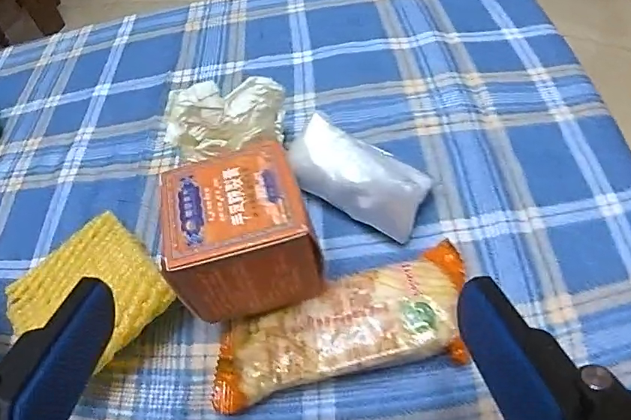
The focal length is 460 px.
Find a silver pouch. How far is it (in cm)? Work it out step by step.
Pixel: (363, 180)
Edges: (293, 141), (416, 211)
Apparent span = sqrt((416 - 293)**2 + (211 - 141)**2) = 142 px
True span ~ 6.7 cm
Distance from the camera = focal length * true span / apparent span = 460 * 6.7 / 142 = 21.7 cm
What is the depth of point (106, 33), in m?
0.392
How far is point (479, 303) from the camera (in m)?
0.094
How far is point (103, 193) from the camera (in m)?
0.257
